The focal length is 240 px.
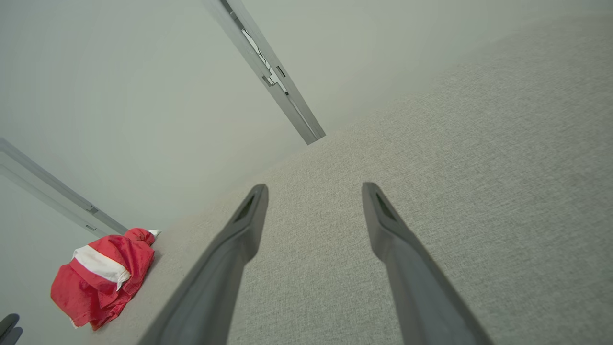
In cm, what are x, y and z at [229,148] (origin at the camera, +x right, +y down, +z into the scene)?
(-27.1, -7.8, 83.2)

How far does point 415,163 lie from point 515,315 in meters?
0.16

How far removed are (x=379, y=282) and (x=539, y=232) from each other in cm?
11.9

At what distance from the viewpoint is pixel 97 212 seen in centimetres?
100.0

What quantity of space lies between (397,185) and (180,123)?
762 mm

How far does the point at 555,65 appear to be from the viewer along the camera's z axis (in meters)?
0.26

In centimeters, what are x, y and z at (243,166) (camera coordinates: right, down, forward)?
(-23.5, -1.4, 87.6)

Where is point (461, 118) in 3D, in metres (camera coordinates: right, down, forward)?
(0.186, -0.063, 0.280)

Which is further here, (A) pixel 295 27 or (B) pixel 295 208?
(A) pixel 295 27

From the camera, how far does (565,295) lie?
0.424 ft

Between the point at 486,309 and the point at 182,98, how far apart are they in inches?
33.09

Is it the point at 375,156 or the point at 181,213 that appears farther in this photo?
the point at 181,213

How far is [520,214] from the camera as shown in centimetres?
17.2

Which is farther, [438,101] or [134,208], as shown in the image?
[134,208]

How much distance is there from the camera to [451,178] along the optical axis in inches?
8.92

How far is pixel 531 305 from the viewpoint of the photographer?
0.445 feet

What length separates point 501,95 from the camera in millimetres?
271

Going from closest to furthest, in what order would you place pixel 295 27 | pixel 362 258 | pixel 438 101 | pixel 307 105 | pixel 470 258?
pixel 470 258
pixel 362 258
pixel 438 101
pixel 295 27
pixel 307 105

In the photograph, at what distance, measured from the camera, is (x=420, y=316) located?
5.8 centimetres

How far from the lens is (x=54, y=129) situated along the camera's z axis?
80.6 centimetres

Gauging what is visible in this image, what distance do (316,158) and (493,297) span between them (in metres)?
0.30

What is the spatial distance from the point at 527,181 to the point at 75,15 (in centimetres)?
102.0

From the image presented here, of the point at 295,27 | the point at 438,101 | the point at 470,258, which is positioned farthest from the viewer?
the point at 295,27
